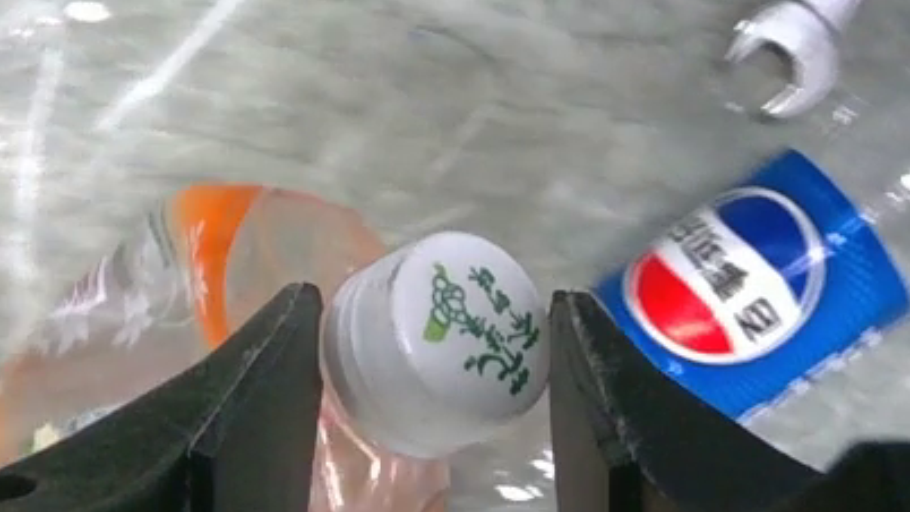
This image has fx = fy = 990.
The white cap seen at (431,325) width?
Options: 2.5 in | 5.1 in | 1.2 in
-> 1.2 in
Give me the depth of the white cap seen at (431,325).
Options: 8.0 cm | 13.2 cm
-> 13.2 cm
